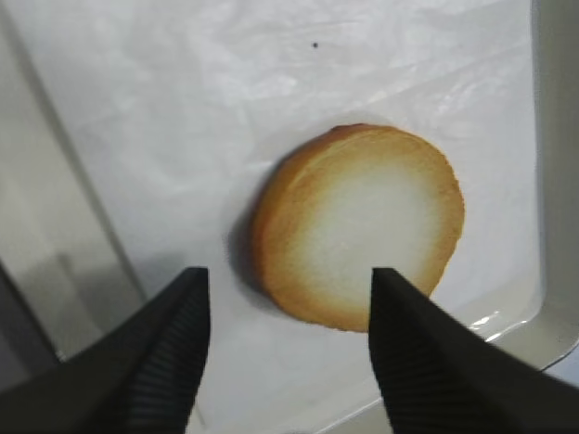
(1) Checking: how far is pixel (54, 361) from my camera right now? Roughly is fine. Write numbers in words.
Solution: Eighteen centimetres.
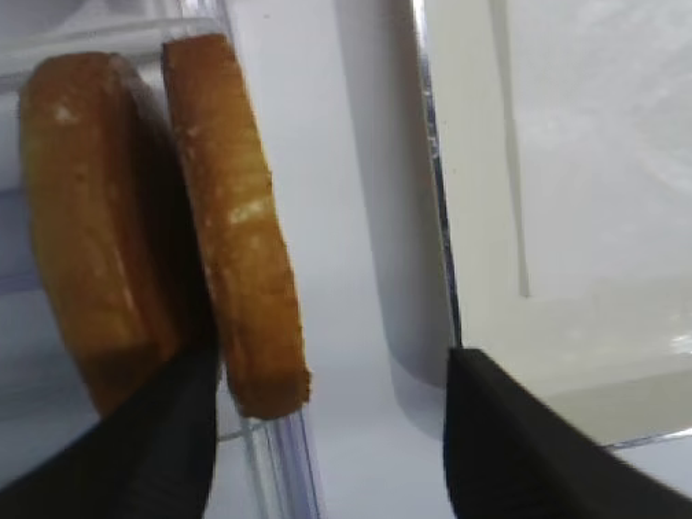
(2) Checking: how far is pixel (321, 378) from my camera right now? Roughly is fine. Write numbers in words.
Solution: Twenty-five centimetres.
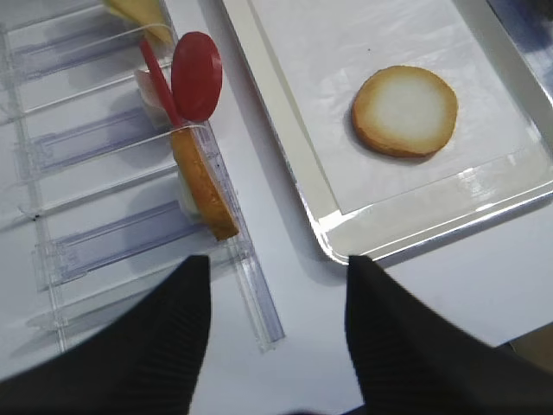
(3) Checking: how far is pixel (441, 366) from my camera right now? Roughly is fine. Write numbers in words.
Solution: Seven centimetres.
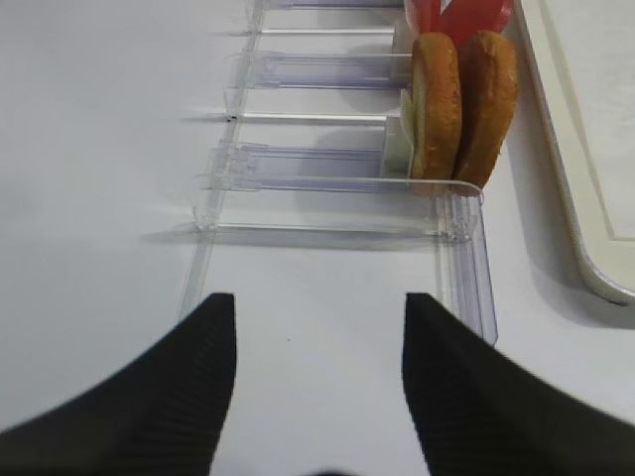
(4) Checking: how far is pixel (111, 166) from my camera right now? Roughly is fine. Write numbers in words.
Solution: Thirty-seven centimetres.
